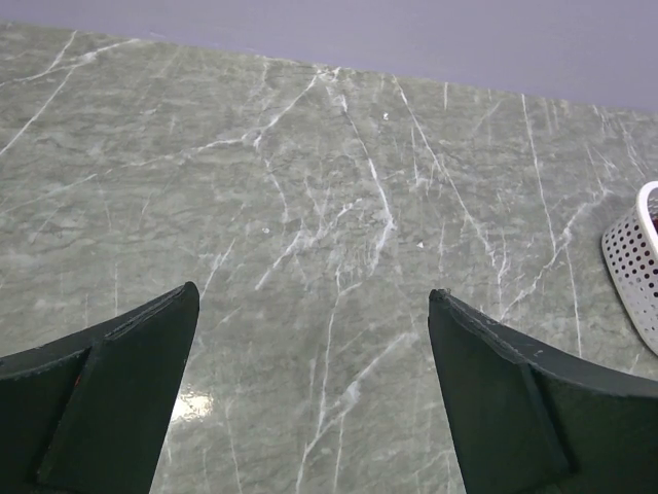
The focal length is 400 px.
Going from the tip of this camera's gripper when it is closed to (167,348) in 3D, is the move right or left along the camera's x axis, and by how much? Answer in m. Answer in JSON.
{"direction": "left", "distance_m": 0.043}

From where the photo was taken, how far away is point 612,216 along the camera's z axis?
586 mm

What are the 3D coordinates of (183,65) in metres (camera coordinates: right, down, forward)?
(-0.178, -0.228, 0.494)

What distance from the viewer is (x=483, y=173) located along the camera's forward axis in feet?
1.81

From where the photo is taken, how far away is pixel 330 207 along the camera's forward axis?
1.492 feet

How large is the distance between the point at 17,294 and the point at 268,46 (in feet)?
1.35

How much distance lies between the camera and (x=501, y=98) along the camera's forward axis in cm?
64.8

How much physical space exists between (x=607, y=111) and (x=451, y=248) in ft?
1.65

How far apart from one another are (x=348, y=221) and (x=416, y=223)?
0.284 feet

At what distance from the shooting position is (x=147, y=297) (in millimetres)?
355

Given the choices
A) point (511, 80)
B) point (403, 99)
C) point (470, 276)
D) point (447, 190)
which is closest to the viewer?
point (470, 276)

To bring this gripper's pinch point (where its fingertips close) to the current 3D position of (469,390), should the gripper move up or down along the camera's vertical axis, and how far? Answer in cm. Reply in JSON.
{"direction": "down", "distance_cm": 2.0}

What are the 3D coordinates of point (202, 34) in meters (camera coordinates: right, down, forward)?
(-0.160, -0.273, 0.507)

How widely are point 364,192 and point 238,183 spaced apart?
0.482 ft

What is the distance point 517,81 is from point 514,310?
407mm

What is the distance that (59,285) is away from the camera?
13.37 inches

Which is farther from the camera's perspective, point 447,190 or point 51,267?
point 447,190

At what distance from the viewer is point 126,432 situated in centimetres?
9.9

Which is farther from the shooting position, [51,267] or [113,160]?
[113,160]

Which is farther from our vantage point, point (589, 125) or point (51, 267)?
point (589, 125)

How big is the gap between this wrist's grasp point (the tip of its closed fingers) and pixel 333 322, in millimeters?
248

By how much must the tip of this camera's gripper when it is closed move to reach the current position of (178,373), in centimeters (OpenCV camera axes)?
(-4.3, 2.3, -1.8)

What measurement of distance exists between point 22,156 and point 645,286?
68.4 centimetres

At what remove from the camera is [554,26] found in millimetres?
569

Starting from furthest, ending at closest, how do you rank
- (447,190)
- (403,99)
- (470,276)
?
(403,99)
(447,190)
(470,276)

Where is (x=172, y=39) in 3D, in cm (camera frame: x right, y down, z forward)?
(-19.7, -26.6, 50.6)

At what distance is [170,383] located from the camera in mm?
124
